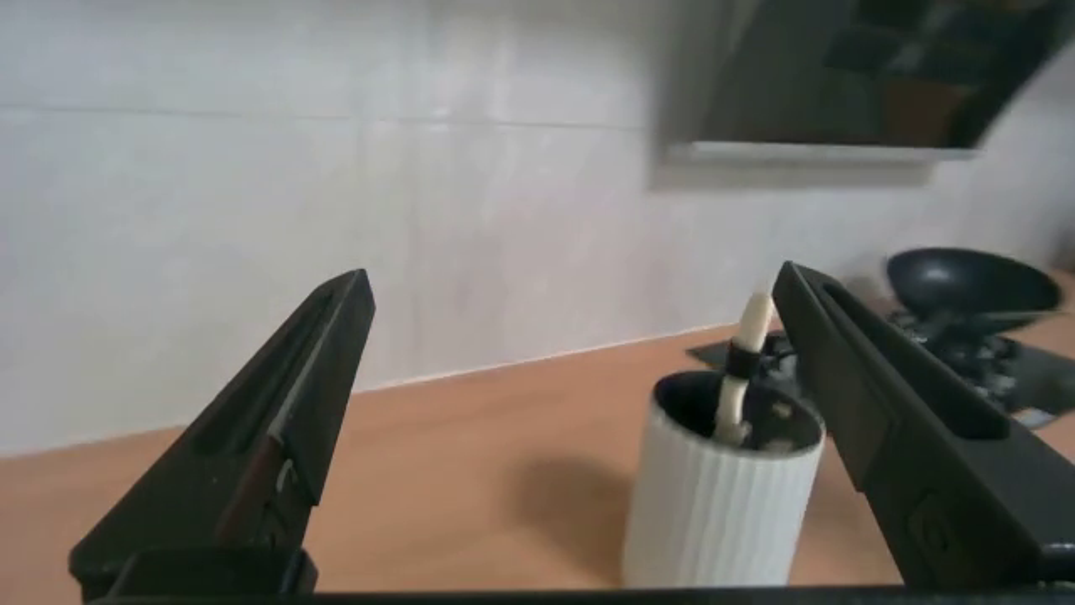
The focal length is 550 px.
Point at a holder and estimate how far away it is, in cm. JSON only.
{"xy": [723, 505], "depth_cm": 44.6}
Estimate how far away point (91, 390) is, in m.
0.683
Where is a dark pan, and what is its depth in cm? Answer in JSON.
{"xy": [975, 286], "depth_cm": 120.2}
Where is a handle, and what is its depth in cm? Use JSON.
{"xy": [748, 345], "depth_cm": 42.4}
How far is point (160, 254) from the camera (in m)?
0.659
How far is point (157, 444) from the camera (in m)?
0.658
